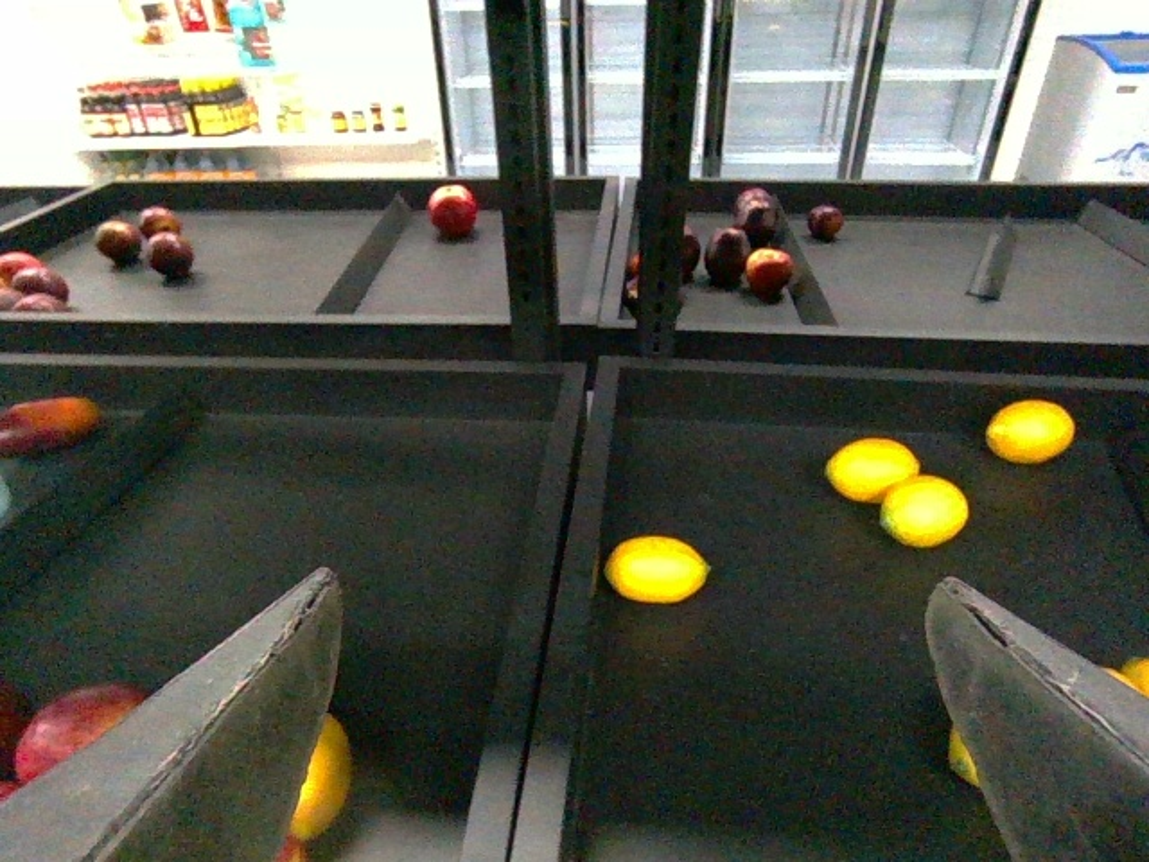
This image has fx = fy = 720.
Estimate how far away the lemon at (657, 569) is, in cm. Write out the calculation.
Actual span: about 5.7 cm
Edges: (657, 536), (657, 602)
Span in the image = 602 - 536 = 66 px
Depth = focal length * actual span / span in the image = 720 * 5.7 / 66 = 62.2 cm
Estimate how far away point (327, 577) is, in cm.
9.8
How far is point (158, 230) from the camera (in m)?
1.431
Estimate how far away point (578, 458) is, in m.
0.752
